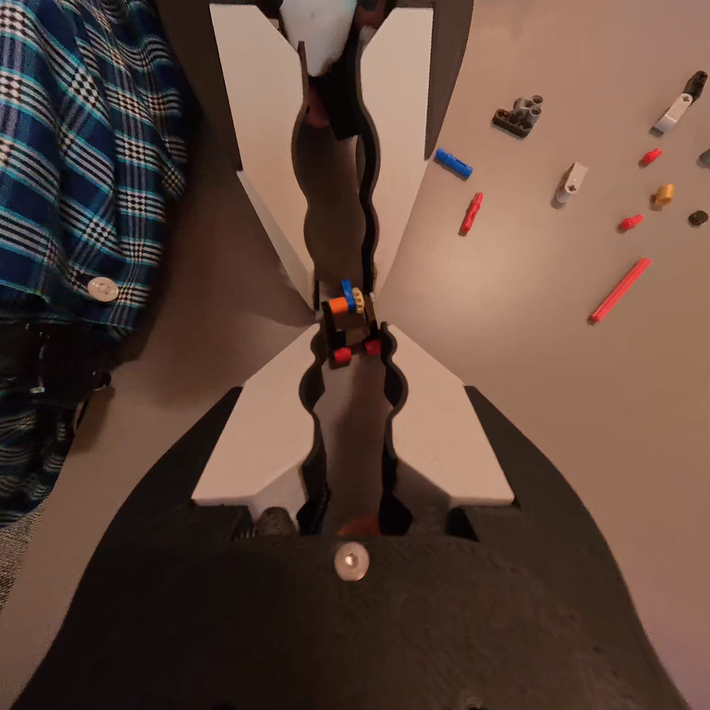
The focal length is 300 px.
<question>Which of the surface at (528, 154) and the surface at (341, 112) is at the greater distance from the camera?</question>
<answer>surface at (528, 154)</answer>
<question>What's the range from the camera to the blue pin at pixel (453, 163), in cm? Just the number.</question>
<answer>17.1</answer>
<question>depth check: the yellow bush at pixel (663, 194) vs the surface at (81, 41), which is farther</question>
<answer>yellow bush at pixel (663, 194)</answer>
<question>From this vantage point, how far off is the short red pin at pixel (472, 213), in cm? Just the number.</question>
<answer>16.4</answer>
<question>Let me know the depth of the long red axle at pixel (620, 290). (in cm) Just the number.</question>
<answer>15.8</answer>
